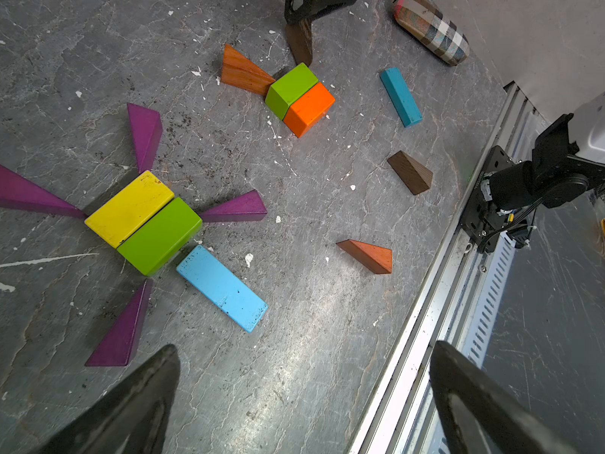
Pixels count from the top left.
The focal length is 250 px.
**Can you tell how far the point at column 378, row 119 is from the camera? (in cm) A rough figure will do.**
37 centimetres

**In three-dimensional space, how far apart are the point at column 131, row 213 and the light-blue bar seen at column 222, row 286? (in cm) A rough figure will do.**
9 centimetres

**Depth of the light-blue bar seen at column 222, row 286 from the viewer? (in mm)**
233 millimetres

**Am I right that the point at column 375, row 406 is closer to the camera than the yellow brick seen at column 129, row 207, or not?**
no

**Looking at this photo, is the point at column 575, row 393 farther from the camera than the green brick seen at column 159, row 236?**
yes

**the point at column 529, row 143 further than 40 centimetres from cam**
yes

